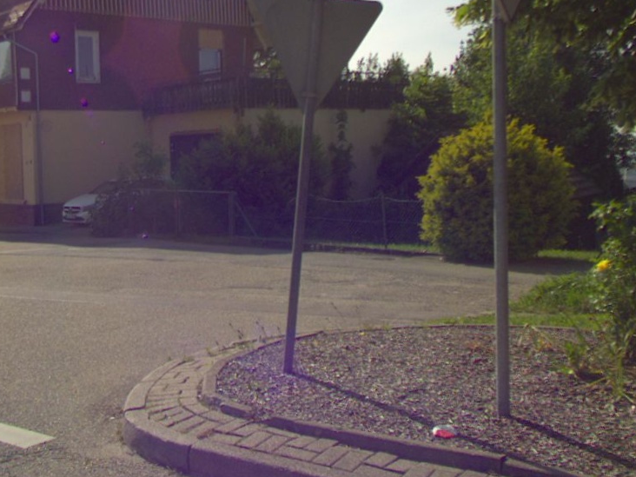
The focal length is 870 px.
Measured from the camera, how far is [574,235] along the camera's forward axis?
50.9 feet

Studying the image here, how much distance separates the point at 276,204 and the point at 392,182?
32.6ft

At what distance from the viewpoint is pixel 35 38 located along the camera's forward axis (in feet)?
91.4

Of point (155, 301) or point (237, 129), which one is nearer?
point (155, 301)

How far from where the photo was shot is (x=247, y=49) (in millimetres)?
35232

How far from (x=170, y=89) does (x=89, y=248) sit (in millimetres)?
12398

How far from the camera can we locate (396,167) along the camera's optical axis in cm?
3315

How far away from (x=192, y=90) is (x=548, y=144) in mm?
15873

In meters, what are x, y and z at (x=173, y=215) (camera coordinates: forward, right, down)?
(24.37, -4.05, -0.58)

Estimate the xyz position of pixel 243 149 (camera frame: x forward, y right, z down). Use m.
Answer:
(24.90, -2.11, -2.44)

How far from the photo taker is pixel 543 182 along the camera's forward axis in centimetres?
1513

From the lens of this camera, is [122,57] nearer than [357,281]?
No

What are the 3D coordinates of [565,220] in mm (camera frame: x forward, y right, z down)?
(15345, 3836, -326)

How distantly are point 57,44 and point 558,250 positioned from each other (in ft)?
63.9

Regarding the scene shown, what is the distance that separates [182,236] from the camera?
70.9ft

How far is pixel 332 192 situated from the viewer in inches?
1270

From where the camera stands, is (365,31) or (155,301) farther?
(155,301)

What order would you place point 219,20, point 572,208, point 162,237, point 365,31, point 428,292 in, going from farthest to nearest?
point 219,20, point 162,237, point 572,208, point 428,292, point 365,31

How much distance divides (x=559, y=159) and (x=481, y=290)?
388cm

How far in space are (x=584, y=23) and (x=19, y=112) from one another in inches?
973

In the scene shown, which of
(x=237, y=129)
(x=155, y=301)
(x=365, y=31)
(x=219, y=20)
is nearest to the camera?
(x=365, y=31)

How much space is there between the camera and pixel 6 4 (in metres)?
28.7

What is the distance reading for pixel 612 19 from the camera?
225 inches
